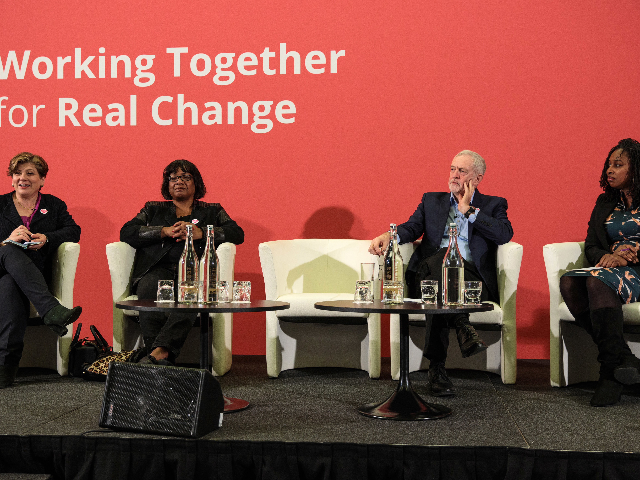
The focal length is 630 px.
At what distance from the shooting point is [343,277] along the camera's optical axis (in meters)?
3.69

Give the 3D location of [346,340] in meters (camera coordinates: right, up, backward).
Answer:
(0.15, -0.55, -3.45)

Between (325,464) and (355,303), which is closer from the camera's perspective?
(325,464)

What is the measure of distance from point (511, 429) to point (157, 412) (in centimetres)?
120

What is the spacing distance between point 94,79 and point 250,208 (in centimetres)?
138

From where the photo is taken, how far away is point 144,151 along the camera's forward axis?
4209 mm

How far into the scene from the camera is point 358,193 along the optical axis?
406 centimetres

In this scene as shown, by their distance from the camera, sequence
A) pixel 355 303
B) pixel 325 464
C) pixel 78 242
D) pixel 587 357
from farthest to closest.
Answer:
pixel 78 242
pixel 587 357
pixel 355 303
pixel 325 464

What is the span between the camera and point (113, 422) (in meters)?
2.12

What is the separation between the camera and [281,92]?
13.6 feet

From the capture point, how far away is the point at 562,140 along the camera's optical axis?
3.88 meters

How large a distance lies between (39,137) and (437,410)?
3.30 metres

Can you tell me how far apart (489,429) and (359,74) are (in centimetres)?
258

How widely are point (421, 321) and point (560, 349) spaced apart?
67cm

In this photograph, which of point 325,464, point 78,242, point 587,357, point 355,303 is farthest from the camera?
point 78,242

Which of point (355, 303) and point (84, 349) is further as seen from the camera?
point (84, 349)

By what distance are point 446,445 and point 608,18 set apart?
310cm

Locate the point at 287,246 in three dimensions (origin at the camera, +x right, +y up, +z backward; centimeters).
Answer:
(-19, -4, -363)

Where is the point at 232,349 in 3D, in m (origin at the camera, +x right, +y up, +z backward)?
(-0.58, -0.73, -4.16)

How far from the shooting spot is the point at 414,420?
230cm

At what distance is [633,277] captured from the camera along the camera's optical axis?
279cm

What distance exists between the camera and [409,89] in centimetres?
402
